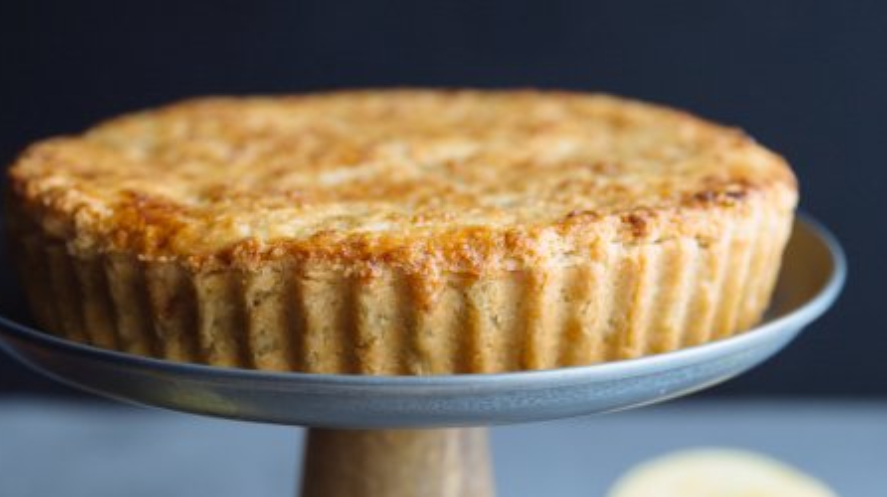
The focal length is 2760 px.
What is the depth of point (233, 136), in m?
0.87
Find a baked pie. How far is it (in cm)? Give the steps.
Pixel: (400, 233)
Edge pixels: (12, 233), (788, 227)
Apparent size = sqrt((788 - 12)^2 + (233 - 227)^2) = 776 px
Physical size ≈ 21.8 cm
Depth = focal length * physical size / apparent size = 2760 * 21.8 / 776 = 77.5 cm
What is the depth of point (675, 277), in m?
0.77
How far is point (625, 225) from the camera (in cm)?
75.7
